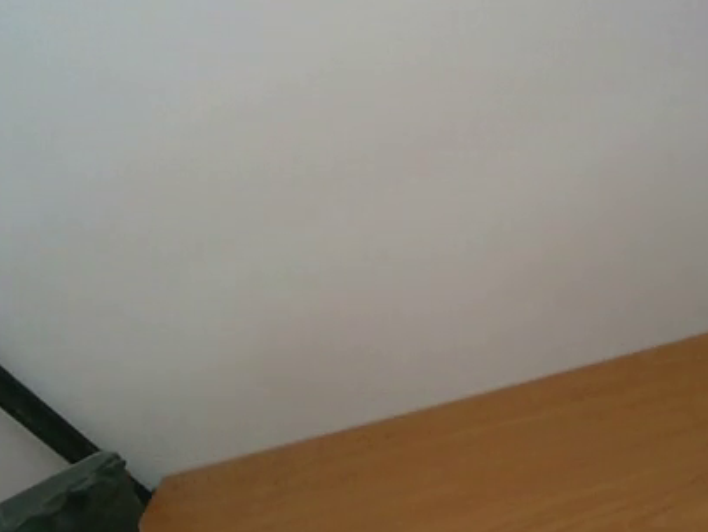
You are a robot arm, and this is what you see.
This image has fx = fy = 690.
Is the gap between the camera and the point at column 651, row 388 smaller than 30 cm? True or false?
false
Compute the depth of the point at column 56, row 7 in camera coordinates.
The depth of the point at column 56, row 7 is 60.3 cm.
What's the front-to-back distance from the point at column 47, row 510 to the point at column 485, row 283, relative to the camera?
Taking the point at column 47, row 510 as the reference, the point at column 485, row 283 is farther away by 59.8 cm.
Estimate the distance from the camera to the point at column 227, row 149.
The point at column 227, row 149 is at a depth of 65.0 cm.
